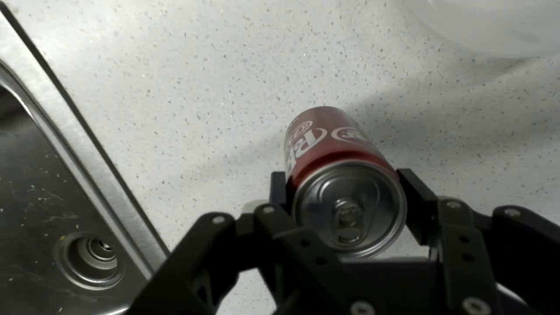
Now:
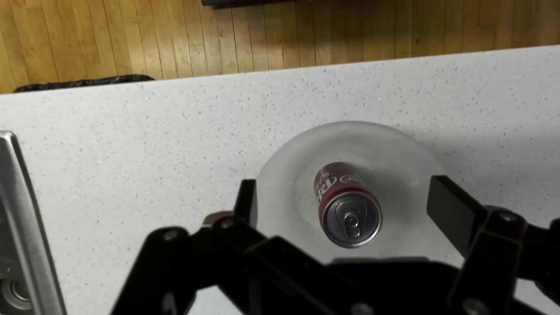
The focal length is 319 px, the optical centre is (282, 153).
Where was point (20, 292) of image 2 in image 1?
[100, 254]
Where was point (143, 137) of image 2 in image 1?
out of view
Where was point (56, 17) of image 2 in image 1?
out of view
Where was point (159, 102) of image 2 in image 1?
out of view
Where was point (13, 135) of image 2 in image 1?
[1, 4]
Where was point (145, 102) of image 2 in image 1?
out of view
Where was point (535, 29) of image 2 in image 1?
out of view
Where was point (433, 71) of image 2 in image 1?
out of view
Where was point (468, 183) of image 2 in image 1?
out of view
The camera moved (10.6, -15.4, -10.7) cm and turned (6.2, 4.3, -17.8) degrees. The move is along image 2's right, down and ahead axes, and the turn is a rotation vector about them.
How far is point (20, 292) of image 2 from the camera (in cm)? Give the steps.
In image 1: (100, 254)
Lens distortion: small
With the camera's turn undone = (100, 254) rotated by (-6.2, -4.3, 17.8) degrees = (30, 228)
Parallax in y = 228 - 292 = -64 px
Pixels from centre = 228 - 153 = 75 px
Depth = (focal length * move down - pixels from centre * move ahead) / parallax = (319 * (-15.4) - 75 * (-10.7)) / (-64) = (-4912.6 - (-802.5)) / (-64) = -4110.1 / (-64) = 64.2 cm
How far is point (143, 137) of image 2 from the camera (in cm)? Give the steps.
In image 1: out of view, so can't triangulate
Estimated depth ~ 38.4 cm
